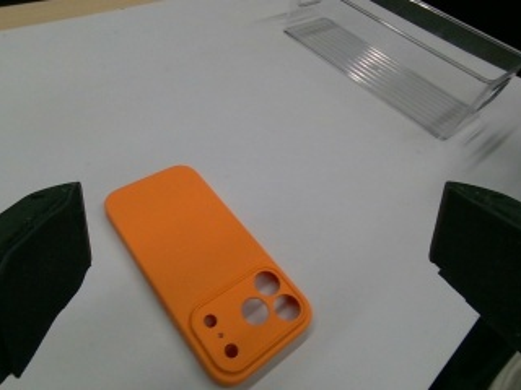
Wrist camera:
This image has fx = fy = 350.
Operator: How far should the jaws open to grab the case at (207, 264)?
Options: 7.6 centimetres | 13.6 centimetres | 4.2 centimetres | 24.5 centimetres
Robot: 7.6 centimetres
Operator: Is it the case at (207, 264) or the tray at (414, 65) that's closer to the camera?
Options: the case | the tray
Robot: the case
